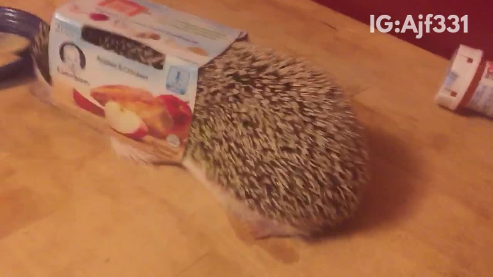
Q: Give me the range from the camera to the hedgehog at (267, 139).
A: It's 37.1 centimeters away.
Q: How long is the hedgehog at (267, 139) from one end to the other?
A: Approximately 17.0 centimeters.
